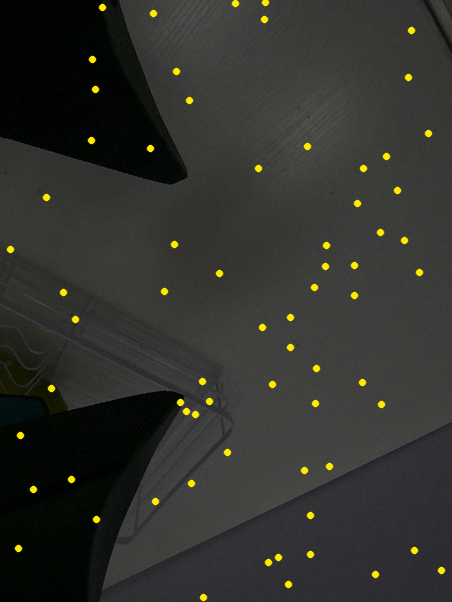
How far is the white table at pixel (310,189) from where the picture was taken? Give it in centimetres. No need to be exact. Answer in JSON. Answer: {"estimate_cm": 39}
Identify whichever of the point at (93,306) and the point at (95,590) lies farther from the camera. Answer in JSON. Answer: {"estimate": "point at (93,306)"}
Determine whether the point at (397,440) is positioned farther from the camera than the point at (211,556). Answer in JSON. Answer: {"estimate": false}
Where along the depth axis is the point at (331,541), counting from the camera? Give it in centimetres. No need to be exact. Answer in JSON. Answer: {"estimate_cm": 55}
